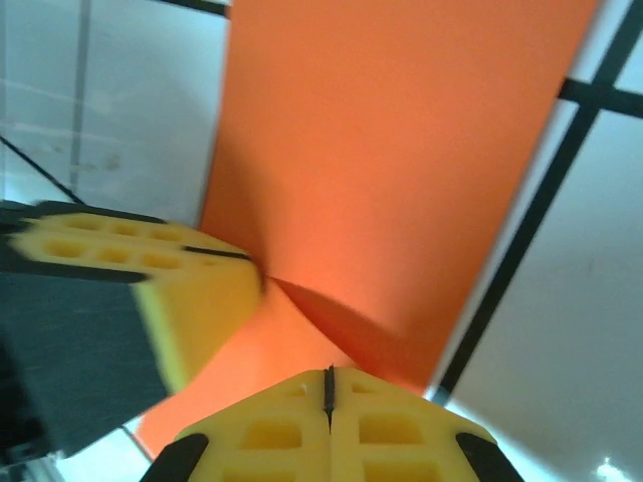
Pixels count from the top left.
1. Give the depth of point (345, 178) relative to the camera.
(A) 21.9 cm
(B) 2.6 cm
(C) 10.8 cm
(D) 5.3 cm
(C)
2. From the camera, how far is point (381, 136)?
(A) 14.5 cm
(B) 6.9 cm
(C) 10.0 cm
(C)
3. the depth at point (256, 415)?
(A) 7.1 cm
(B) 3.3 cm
(A)
